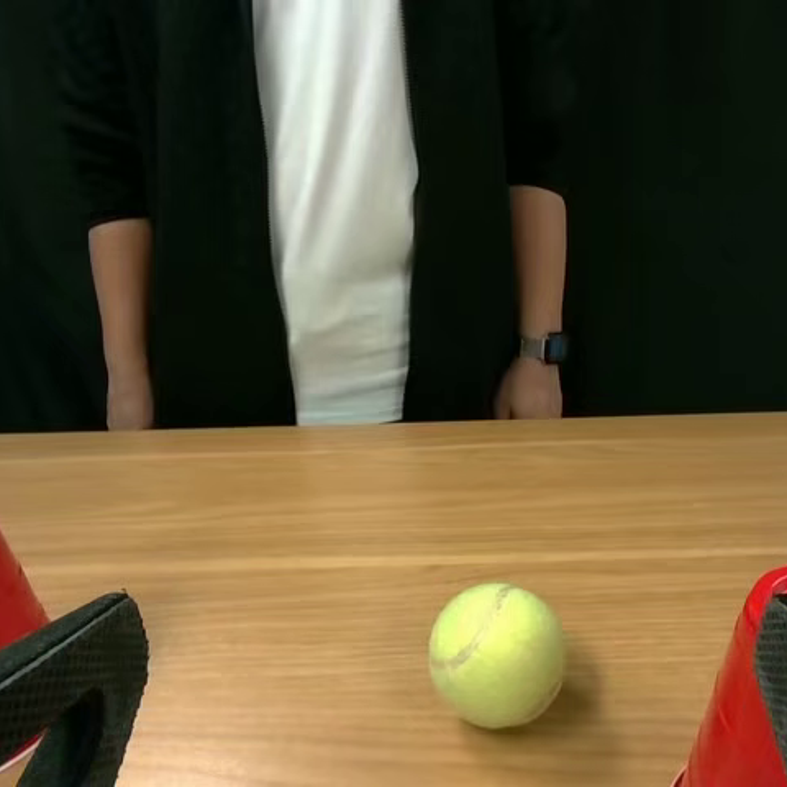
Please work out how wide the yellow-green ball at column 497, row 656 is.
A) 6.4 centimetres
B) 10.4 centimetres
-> A
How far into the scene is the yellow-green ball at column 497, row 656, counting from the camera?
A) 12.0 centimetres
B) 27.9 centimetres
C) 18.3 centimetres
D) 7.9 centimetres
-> B
